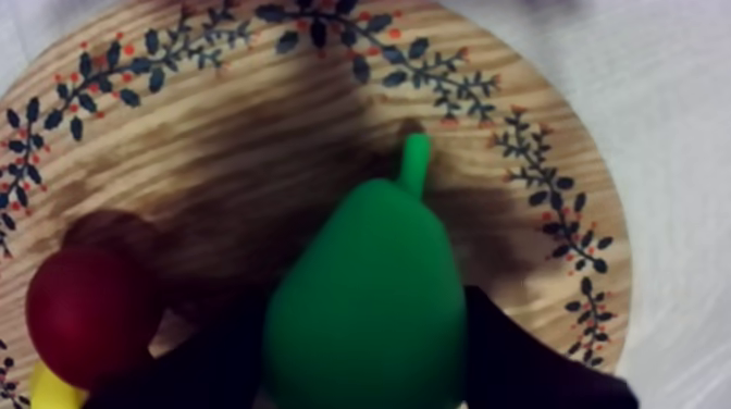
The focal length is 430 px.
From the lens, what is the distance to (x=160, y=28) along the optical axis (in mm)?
104

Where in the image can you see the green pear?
[368,285]

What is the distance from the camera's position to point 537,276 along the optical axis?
0.489 feet

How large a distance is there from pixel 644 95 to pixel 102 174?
201 mm

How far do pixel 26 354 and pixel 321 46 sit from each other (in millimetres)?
174

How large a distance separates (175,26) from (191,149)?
0.038m

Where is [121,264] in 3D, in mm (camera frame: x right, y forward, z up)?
(-75, 106, -17)

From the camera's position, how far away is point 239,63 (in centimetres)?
11.3

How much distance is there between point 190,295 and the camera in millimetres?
135

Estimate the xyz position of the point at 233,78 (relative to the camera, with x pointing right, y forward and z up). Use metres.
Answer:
(-0.042, 0.114, 0.037)

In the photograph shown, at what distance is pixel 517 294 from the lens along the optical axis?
151 millimetres

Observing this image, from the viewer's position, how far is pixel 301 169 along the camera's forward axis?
5.00 inches

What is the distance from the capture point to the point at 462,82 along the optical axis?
122mm

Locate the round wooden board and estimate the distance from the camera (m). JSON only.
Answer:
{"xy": [218, 119], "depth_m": 0.117}

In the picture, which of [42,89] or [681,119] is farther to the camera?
[681,119]

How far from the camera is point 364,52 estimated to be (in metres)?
0.116

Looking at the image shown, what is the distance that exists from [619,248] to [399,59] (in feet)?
0.363

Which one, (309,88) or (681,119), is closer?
(309,88)

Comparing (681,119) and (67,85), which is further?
(681,119)
